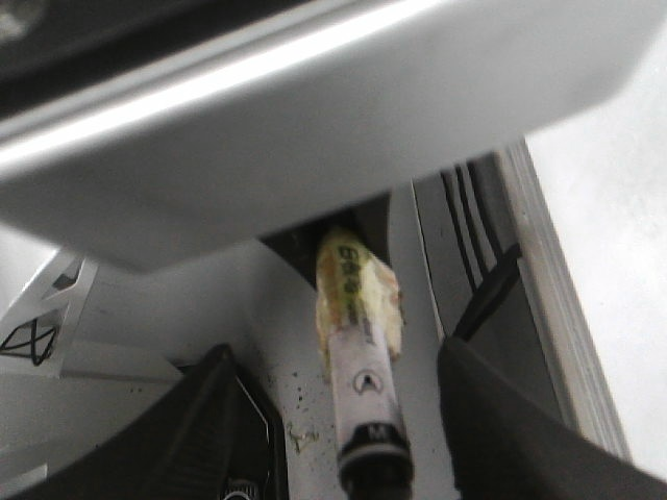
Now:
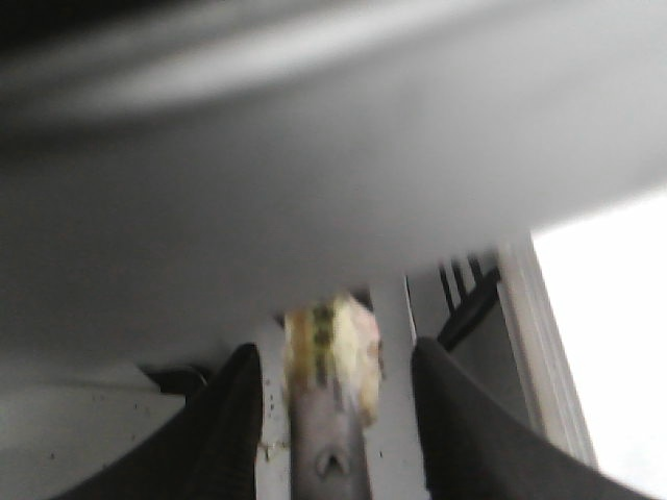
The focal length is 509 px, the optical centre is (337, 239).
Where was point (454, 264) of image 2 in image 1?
[473, 238]
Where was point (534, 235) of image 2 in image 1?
[548, 200]
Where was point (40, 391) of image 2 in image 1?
[81, 381]
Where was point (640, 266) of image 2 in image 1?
[652, 225]
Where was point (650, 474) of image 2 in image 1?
out of view
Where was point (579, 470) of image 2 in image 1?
on the gripper
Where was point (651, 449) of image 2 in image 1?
out of view
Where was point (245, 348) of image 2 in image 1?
on the gripper
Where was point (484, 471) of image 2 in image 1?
on the gripper
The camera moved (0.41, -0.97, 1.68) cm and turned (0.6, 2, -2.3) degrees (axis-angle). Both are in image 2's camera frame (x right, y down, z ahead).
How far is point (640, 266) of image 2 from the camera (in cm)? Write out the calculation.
In image 1: (652, 225)
Lens distortion: small
Without the rotation = (652, 225) rotated by (-0.6, -2, 2.3) degrees = (628, 243)
Shift in y = 243 − 266 = -23 px
Pixels from centre = 243 − 239 = 4 px
Depth = (focal length × move down − pixels from centre × move ahead) ÷ shift = (509 × (-0.97) − 4 × 1.68) ÷ (-23) = (-493.73 − 6.72) ÷ (-23) = -500.45 ÷ (-23) = 21.8 cm
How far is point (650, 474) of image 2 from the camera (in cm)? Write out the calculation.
In image 1: out of view, so can't triangulate
Depth by eye ≈ 20.2 cm
